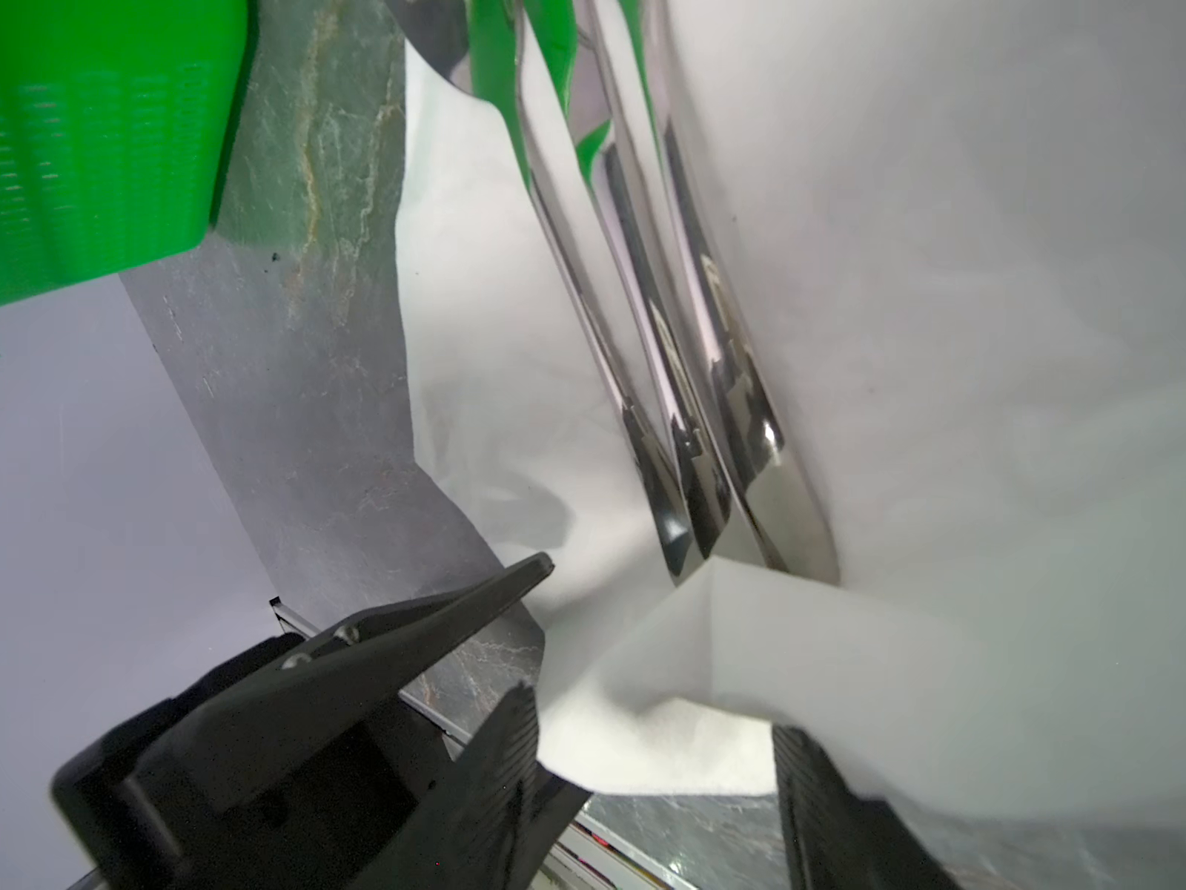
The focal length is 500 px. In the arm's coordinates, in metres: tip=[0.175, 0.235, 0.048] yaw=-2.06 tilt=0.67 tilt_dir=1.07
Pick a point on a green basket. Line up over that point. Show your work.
Green basket: pixel (81, 90)
Spot straight below the gripper: (739, 601)
Offset right in the image: about -0.201 m
Offset up in the image: about 0.105 m
Image right, in the arm's axes = (cos(yaw), sin(yaw)) = (cos(-2.06), sin(-2.06)) = (-0.470, -0.883)
Image up, in the arm's axes = (-sin(yaw), cos(yaw)) = (0.883, -0.470)
Move = offset right * image right + offset up * image up = -0.201 * (-0.470, -0.883) + 0.105 * (0.883, -0.470) = (0.187, 0.128) m
Goal = tip + move = (0.175, 0.235) + (0.187, 0.128) = (0.362, 0.363) m
Length of the move = sqrt(0.187^2 + 0.128^2) = 0.227 m
Lined up to begin with (within 0.02 m)? 0.227 >= 0.02, so no
